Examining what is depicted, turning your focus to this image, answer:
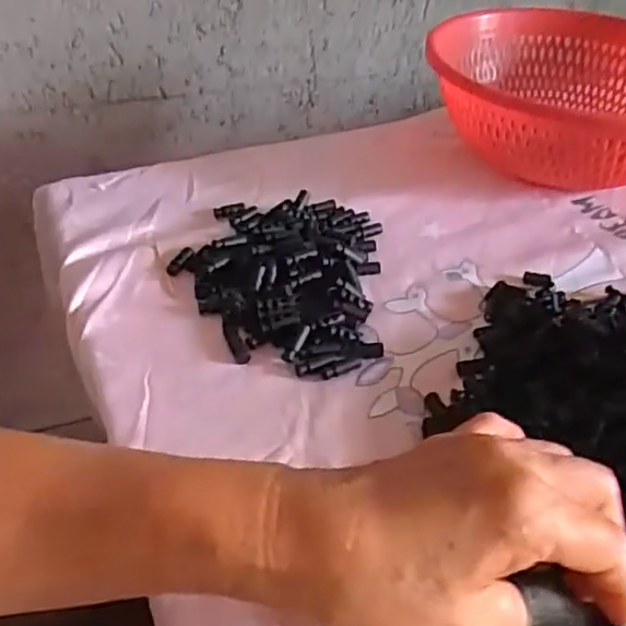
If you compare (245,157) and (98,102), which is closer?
(245,157)

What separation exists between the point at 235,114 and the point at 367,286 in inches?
18.55

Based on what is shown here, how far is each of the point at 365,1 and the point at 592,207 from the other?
17.33 inches

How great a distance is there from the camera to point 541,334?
42.1cm

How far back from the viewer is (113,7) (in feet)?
2.489

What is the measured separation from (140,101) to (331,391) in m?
0.549

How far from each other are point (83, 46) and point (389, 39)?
0.376m

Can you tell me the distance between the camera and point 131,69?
2.644ft

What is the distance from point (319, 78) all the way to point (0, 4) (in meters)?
0.368

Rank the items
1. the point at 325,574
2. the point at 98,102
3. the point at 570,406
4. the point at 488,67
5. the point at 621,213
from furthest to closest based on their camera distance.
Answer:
the point at 98,102, the point at 488,67, the point at 621,213, the point at 570,406, the point at 325,574

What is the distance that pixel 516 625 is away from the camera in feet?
0.815

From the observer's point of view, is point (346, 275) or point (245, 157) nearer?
point (346, 275)

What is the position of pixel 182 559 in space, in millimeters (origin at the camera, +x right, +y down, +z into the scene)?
(-43, 82, 241)

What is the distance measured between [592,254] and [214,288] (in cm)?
27.9

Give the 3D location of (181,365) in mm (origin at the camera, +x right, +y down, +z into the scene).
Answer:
(-78, 31, 427)

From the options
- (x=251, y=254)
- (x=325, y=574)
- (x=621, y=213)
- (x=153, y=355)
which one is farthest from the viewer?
(x=621, y=213)

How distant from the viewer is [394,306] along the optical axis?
0.473m

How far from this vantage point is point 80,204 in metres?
0.557

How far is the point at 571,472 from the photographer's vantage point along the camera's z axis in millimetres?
265

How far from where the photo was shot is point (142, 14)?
772 millimetres

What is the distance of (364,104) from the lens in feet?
3.091

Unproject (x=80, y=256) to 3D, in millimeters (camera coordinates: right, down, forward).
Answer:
(-164, -40, 505)

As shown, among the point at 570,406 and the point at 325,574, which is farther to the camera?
the point at 570,406
